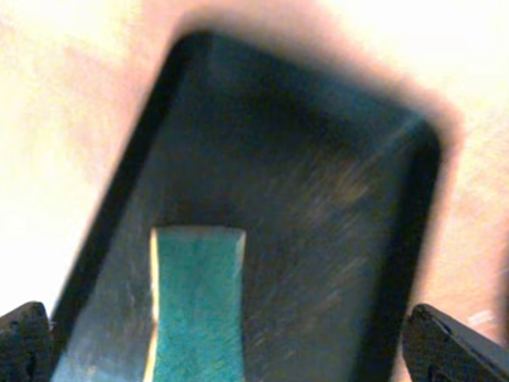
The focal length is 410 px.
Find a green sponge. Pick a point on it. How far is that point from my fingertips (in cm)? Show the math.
Where the fingertips would meet: pixel (223, 325), depth ~ 9.5 cm
Green sponge: pixel (195, 313), depth ~ 25.1 cm
Forward = object depth - fingertip depth = 25.1 - 9.5 = 15.6 cm
Right of the fingertips ~ -1.8 cm
Down from the fingertips ~ 4.7 cm
Total distance = sqrt(forward**2 + right**2 + down**2) = sqrt(15.6**2 + (-1.8)**2 + 4.7**2) = 16.4 cm
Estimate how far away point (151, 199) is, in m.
0.27
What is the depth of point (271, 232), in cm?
27.3
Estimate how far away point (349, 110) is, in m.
0.30
